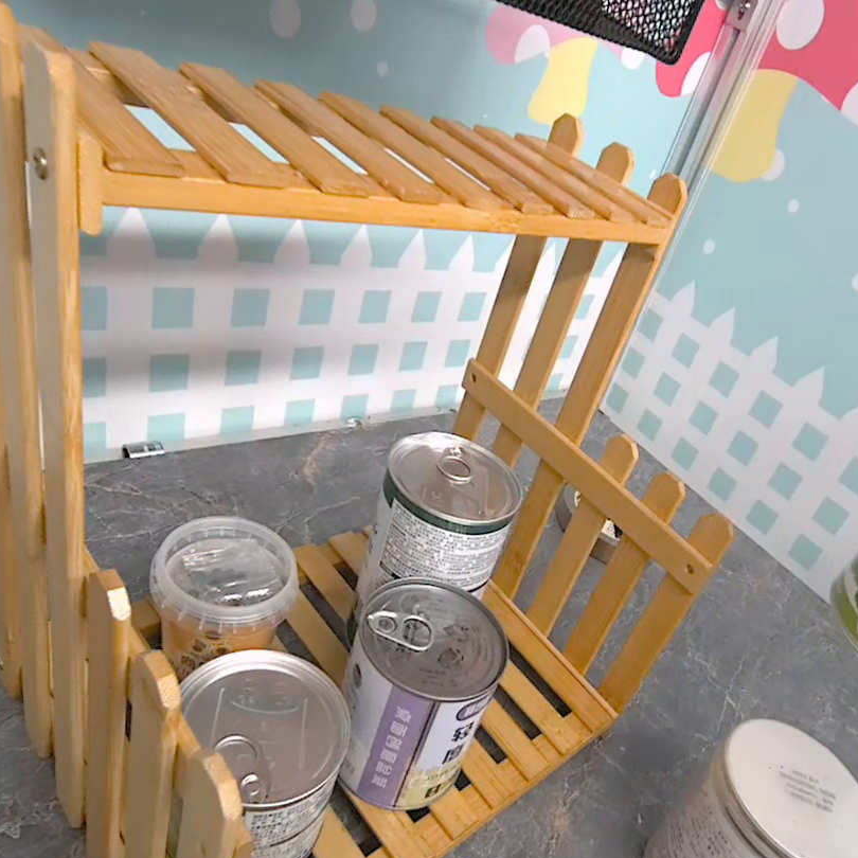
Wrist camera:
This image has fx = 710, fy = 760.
**Not the length, the width: how wide is the tin at (427, 663), in inches? Answer in a sentence.**
The real-world width of the tin at (427, 663) is close to 2.5 in.

